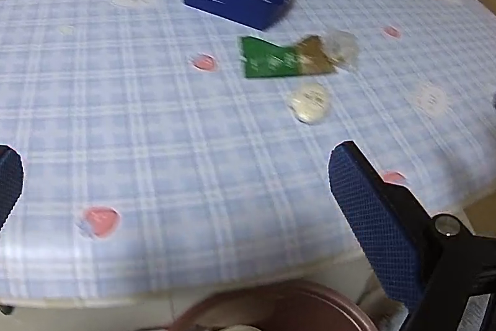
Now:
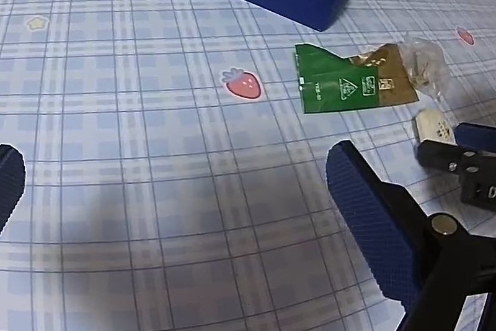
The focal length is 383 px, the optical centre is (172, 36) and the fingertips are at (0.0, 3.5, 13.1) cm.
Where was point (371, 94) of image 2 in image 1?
[294, 66]
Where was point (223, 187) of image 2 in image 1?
[189, 117]
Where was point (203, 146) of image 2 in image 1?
[176, 96]
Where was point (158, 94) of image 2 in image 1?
[148, 68]
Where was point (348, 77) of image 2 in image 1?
[275, 55]
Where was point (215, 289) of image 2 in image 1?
[182, 171]
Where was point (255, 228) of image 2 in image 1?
[209, 140]
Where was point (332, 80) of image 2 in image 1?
[265, 57]
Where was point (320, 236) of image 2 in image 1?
[253, 146]
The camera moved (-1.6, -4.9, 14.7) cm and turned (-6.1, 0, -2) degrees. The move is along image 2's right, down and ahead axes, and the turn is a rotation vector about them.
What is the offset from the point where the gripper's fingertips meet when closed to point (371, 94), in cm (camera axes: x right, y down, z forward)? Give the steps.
Match in image 1: (294, 66)
Lens distortion: too large to triangulate
Depth by eye ≈ 25.1 cm
Right of the camera ≈ 14.6 cm
Down from the camera ≈ 4.3 cm
From the fingertips = (right, down, depth) - fingertips = (14.6, 4.3, 25.1) - (0.0, 3.5, 13.1) = (14.6, 0.8, 12.0) cm
Between the fingers? no
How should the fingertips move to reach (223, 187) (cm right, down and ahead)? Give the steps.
Match in image 1: (189, 117)
Lens distortion: too large to triangulate
Depth by eye ≈ 20.6 cm
Right of the camera ≈ 2.9 cm
Down from the camera ≈ 8.7 cm
From the fingertips = (right, down, depth) - fingertips = (2.9, 8.7, 20.6) - (0.0, 3.5, 13.1) = (2.9, 5.2, 7.5) cm
Between the fingers? no
